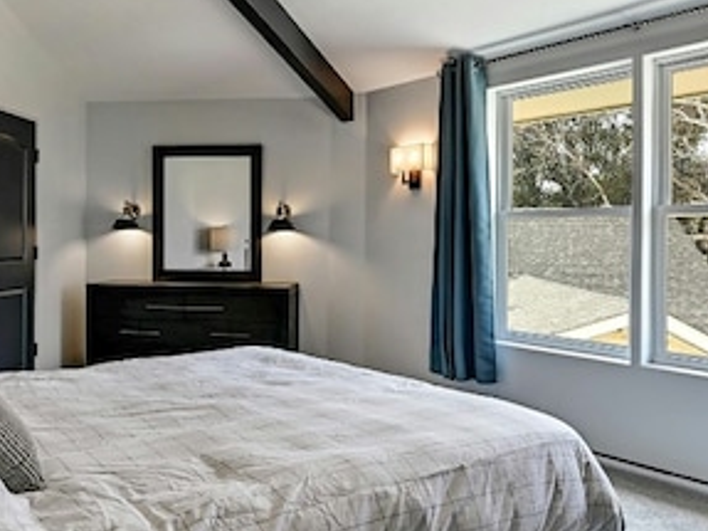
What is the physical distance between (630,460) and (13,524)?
134 inches

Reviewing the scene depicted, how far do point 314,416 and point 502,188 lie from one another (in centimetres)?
284

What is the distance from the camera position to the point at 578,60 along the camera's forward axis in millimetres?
4053

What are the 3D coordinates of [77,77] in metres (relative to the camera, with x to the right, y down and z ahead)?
(-2.08, -1.41, 5.16)

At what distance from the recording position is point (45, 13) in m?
4.45

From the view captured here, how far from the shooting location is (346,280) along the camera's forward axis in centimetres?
541

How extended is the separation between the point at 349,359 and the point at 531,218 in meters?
1.79

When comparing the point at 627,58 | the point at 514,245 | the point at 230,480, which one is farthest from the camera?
the point at 514,245

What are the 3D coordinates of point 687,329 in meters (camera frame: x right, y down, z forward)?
(1.70, 0.32, 3.77)

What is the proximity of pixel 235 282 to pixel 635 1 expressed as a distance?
323 centimetres

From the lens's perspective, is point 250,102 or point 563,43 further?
point 250,102

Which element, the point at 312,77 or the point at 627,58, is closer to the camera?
the point at 627,58

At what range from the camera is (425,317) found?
4925mm

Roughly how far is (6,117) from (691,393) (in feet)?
13.9

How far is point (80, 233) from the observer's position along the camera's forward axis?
17.4ft

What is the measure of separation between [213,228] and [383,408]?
3.42m

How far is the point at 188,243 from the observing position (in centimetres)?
538

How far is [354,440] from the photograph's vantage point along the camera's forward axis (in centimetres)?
194

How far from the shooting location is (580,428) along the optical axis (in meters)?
4.09

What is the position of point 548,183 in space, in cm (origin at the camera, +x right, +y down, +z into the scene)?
(119, -51, 441)

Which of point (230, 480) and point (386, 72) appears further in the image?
point (386, 72)

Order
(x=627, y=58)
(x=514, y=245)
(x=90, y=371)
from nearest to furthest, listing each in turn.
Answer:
1. (x=90, y=371)
2. (x=627, y=58)
3. (x=514, y=245)

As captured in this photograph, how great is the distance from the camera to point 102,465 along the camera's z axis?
1725mm
